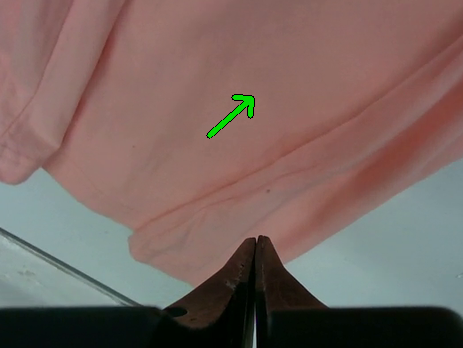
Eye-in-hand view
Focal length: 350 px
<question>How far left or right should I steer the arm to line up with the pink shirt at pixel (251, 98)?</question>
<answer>left 4 millimetres</answer>
